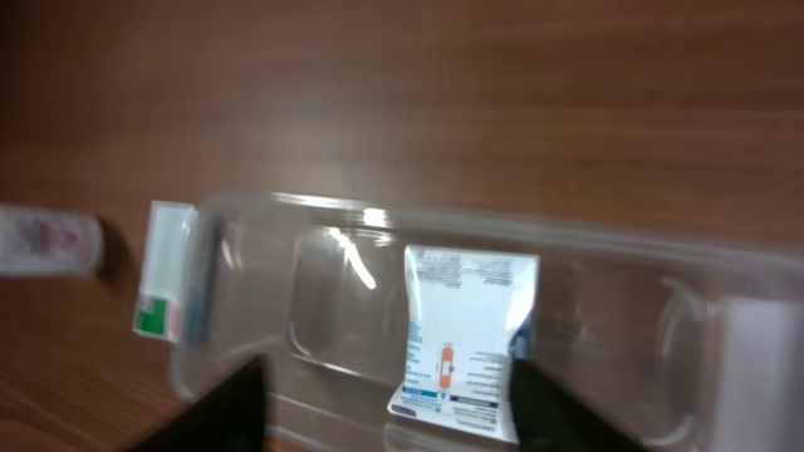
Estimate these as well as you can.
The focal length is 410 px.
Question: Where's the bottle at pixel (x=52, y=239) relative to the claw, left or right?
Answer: left

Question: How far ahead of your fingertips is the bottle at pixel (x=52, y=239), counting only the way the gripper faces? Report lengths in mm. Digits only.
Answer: 267

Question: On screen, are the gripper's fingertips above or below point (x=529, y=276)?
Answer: below

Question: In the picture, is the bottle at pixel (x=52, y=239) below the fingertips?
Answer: no

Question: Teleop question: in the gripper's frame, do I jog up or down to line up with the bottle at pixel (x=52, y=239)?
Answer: down

